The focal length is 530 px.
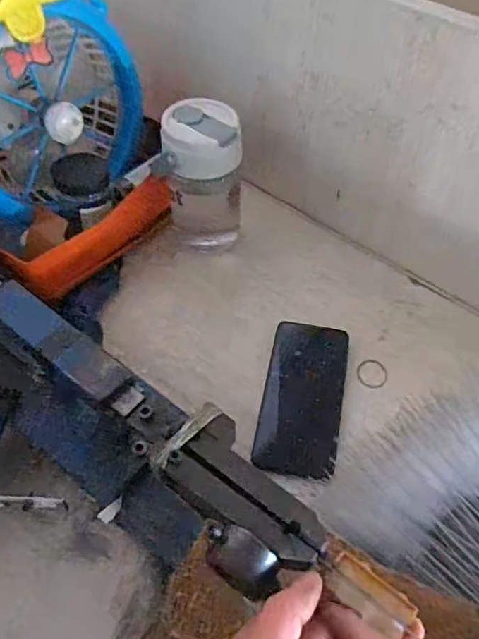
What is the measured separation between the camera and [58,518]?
0.462m

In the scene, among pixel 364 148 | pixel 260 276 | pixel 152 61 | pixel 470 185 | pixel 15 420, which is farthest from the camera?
pixel 152 61

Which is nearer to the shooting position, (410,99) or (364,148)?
(410,99)

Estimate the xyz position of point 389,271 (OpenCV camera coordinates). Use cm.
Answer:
(17.7, -5.6, 62.4)

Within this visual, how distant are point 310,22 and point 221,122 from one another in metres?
0.128

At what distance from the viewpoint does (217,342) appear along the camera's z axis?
584 millimetres

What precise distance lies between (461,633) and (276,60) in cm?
55.2

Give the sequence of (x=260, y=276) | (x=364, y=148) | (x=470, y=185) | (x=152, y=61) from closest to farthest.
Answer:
(x=470, y=185)
(x=364, y=148)
(x=260, y=276)
(x=152, y=61)

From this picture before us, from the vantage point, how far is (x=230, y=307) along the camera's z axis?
60.8 centimetres

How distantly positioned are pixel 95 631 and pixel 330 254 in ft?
1.509

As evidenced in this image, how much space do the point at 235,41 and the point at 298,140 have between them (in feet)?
0.402

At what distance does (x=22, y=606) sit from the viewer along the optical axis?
43.4 cm

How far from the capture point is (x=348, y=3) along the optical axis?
0.483m

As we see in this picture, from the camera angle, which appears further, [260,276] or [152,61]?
[152,61]

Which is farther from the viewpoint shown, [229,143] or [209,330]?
[209,330]

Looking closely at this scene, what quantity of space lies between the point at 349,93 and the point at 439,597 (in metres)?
0.464

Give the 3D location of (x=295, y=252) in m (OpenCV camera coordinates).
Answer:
(0.068, -0.081, 0.649)

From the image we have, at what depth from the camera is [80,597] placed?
1.408 feet

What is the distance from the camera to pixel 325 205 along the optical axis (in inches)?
25.36

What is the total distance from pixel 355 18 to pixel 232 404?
37.9 cm

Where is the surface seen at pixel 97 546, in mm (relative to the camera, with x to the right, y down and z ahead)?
(-120, 192, 447)

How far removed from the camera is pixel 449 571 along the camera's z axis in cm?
37.7

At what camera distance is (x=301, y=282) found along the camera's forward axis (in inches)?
24.70
